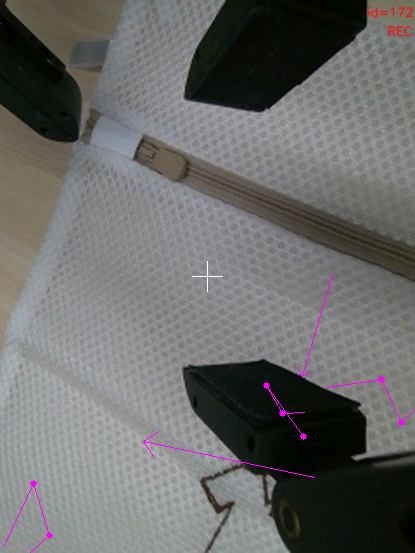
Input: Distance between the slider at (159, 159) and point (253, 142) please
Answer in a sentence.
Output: I get 4.4 cm.
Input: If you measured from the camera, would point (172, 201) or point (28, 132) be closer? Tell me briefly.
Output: Going with point (172, 201).
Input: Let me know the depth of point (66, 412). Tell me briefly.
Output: 18.7 cm.
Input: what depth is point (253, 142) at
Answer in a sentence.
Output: I'd estimate 15.7 cm.
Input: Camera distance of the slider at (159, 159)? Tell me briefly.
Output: Close to 17.1 cm.
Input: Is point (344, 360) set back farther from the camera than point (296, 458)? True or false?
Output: true
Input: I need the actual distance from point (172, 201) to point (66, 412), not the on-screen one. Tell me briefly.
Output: Looks like 11.6 cm.
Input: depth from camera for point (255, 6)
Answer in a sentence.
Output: It's about 6.7 cm away.
